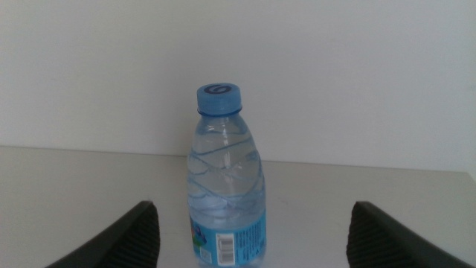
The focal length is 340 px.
### Left or right: which way must the jaws travel to line up with the bottle @ (224, 201)?
Left

### Forward gap along the approach axis between gripper tips and the bottle @ (224, 201)?
11.7 cm

